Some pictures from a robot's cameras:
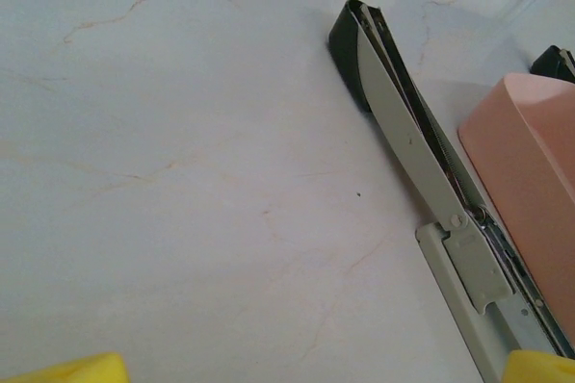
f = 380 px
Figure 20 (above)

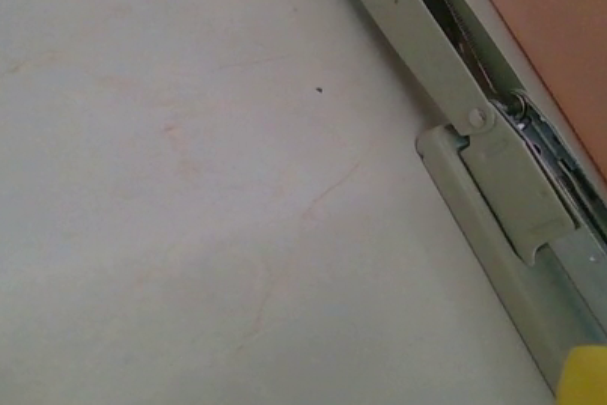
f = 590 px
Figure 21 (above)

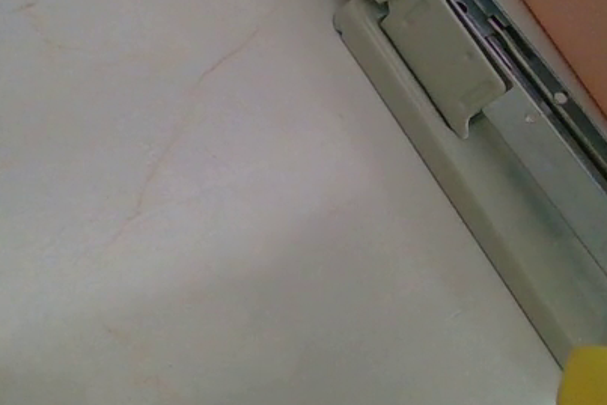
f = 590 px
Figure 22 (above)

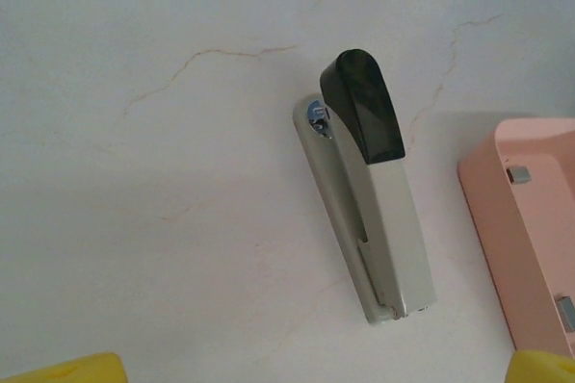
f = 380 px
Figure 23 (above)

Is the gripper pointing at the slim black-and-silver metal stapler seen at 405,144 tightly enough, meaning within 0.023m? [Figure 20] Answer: no
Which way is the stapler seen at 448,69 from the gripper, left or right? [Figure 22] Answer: right
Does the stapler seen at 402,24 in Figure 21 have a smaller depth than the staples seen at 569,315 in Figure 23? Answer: yes
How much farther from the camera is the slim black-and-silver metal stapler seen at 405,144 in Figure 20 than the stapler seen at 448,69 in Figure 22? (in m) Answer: 0.045m
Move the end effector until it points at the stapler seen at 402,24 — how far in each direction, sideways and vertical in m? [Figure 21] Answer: 0.046m to the right, 0.028m up
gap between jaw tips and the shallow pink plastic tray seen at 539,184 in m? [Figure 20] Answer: 0.188m
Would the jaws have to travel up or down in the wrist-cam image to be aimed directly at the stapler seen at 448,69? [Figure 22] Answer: up
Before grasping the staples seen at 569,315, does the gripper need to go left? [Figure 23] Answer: no
